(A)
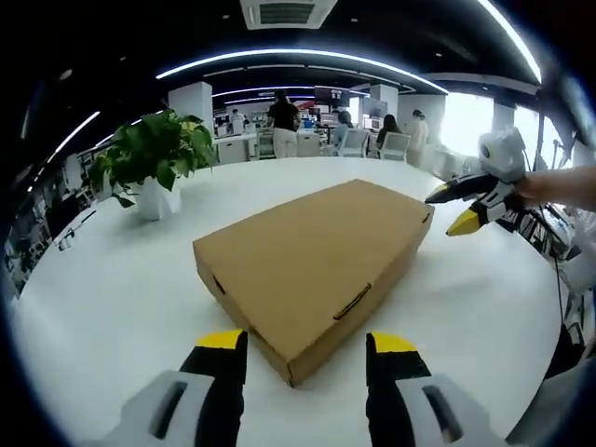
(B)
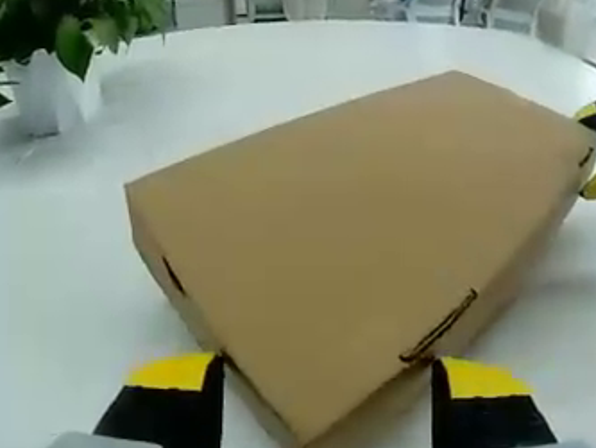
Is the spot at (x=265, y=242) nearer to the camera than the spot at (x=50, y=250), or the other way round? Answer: The spot at (x=265, y=242)
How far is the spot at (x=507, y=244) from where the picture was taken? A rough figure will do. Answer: ~139 mm
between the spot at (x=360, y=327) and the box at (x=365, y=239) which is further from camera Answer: The box at (x=365, y=239)
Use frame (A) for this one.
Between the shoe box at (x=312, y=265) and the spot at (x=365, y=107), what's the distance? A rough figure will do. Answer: ~3792 mm
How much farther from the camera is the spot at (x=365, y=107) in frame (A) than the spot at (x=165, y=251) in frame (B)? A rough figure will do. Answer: 2686 mm
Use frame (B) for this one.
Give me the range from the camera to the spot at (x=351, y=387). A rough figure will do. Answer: ~100 mm
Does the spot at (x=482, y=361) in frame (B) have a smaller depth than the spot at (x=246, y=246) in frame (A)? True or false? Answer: False
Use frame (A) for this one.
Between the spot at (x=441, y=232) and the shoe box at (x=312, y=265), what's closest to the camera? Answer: The shoe box at (x=312, y=265)
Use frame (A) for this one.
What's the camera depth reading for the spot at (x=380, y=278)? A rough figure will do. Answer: ~152 mm
